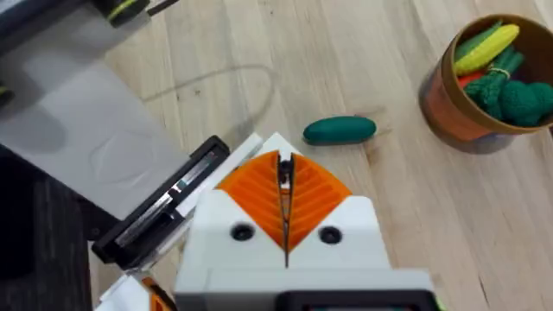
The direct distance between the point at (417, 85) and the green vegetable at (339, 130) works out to 146 millimetres.
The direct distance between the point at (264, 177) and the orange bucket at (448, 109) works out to 305 millimetres.
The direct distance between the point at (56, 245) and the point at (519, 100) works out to 1520 millimetres.
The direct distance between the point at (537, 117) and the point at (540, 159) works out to 99 millimetres.
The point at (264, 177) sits 153 millimetres from the camera.
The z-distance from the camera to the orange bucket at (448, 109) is 370 millimetres.
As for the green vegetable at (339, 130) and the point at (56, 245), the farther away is the point at (56, 245).
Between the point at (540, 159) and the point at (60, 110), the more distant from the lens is the point at (540, 159).
